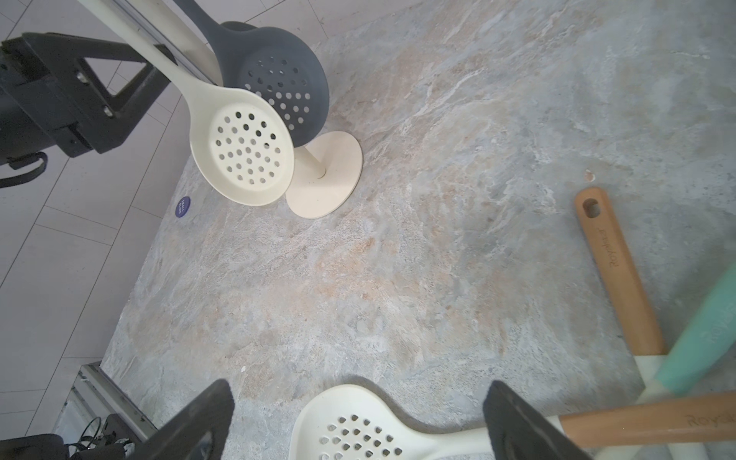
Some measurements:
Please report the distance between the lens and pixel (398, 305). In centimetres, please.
roughly 28.8 centimetres

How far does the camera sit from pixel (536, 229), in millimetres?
roughly 245 millimetres

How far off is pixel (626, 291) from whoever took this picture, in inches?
roughly 7.6 inches

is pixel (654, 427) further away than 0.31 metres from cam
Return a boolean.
false

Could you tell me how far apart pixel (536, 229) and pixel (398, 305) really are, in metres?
roughly 0.153 metres

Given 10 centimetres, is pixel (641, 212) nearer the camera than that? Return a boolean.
false

